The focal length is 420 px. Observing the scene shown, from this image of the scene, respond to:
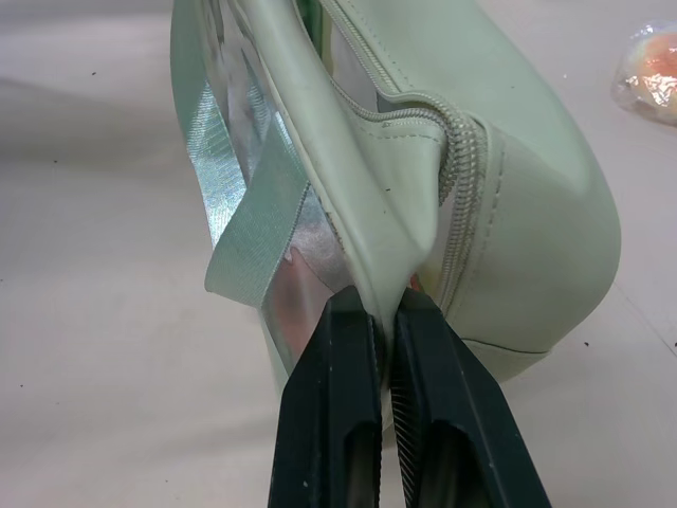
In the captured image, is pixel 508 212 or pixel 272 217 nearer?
pixel 508 212

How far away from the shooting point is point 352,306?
7.7 cm

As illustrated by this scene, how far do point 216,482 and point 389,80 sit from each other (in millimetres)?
169

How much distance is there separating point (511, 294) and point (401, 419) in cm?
5.3

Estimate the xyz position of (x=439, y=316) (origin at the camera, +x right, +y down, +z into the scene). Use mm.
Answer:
(19, 11, 75)

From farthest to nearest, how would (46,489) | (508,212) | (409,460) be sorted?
(46,489), (508,212), (409,460)

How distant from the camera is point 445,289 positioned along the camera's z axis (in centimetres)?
10.2

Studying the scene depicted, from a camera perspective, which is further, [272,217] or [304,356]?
[272,217]

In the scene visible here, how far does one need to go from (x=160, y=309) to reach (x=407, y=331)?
179mm

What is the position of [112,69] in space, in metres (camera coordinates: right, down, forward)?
(-0.175, -0.146, 0.328)

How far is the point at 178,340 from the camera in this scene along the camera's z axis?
0.21m

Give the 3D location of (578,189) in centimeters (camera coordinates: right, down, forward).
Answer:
(5.6, -1.5, 9.5)

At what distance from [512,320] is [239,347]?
0.14 metres

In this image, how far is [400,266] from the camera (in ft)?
0.26

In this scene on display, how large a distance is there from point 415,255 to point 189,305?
0.17 m

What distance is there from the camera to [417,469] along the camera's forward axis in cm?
6.5

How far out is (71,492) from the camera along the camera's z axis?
16.9cm

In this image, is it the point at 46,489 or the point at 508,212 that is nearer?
the point at 508,212

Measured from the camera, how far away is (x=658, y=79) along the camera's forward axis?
348mm

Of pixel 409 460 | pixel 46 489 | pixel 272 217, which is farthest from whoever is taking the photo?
pixel 46 489

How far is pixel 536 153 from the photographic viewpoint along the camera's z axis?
0.09 meters

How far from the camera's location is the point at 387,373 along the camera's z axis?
3.06 inches

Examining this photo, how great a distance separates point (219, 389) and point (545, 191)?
0.540 feet
